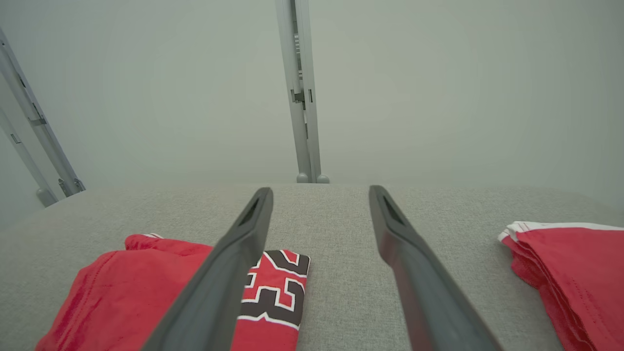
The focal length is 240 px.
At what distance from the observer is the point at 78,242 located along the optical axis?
1.139ft

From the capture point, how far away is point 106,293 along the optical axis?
210mm

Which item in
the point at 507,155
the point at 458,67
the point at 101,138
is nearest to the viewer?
the point at 458,67

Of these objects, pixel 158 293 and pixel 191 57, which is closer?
pixel 158 293

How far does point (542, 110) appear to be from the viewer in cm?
58.2

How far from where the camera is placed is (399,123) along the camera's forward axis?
66.3 cm

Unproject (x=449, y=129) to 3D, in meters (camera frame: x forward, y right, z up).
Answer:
(0.644, 0.370, 0.121)

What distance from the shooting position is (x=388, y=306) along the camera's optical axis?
8.66 inches

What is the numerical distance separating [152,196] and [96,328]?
33.0 cm

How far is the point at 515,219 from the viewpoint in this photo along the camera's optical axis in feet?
1.035

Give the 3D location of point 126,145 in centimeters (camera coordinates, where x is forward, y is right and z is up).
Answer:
(87.9, -69.7, 10.7)

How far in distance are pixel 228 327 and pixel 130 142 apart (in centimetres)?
104.5

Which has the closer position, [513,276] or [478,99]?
[513,276]

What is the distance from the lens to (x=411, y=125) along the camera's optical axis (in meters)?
0.659

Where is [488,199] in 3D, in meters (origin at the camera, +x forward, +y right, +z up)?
(0.368, 0.273, -0.040)

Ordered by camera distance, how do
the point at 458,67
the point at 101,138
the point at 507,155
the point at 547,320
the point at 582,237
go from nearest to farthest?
the point at 547,320, the point at 582,237, the point at 458,67, the point at 507,155, the point at 101,138

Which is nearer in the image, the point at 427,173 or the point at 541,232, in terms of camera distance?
the point at 541,232

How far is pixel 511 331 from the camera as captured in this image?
0.190 metres

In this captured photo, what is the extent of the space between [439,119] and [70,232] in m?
0.820

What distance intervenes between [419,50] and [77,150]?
4.191 ft

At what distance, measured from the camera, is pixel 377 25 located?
572 millimetres

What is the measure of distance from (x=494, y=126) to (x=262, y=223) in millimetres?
736

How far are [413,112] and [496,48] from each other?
22.7cm
